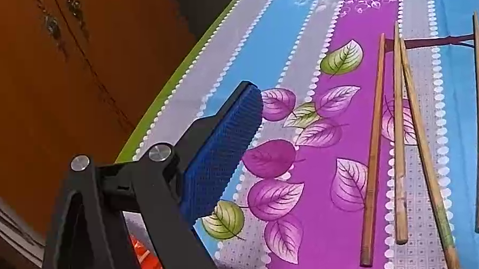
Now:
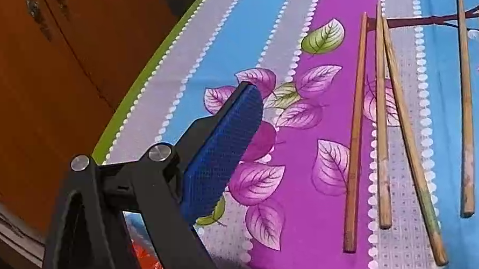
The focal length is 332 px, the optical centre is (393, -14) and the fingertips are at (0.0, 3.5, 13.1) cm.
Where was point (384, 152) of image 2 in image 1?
[401, 170]
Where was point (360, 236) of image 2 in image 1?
[377, 251]
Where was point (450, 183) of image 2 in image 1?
[466, 200]
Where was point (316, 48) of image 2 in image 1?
[335, 69]
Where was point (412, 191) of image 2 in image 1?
[428, 207]
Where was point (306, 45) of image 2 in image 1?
[325, 66]
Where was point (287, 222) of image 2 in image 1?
[306, 237]
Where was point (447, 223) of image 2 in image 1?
[461, 238]
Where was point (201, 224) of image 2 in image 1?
[219, 237]
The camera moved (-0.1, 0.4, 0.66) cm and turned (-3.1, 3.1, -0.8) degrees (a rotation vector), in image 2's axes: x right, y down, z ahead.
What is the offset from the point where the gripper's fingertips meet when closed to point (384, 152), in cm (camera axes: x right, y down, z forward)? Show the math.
Match in image 1: (401, 170)
Lens distortion: too large to triangulate
Depth ≈ 20.3 cm
Right of the camera ≈ -0.6 cm
Down from the camera ≈ 11.2 cm
Offset = (right, down, depth) − fingertips = (-0.6, 11.2, 20.3) − (0.0, 3.5, 13.1) = (-0.6, 7.7, 7.2) cm
Between the fingers? no
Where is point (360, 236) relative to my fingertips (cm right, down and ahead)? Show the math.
Match in image 1: (377, 251)
Lens distortion: too large to triangulate
Depth ≈ 15.3 cm
Right of the camera ≈ -1.9 cm
Down from the camera ≈ 14.7 cm
Offset = (right, down, depth) − fingertips = (-1.9, 14.7, 15.3) − (0.0, 3.5, 13.1) = (-1.9, 11.2, 2.2) cm
Between the fingers? no
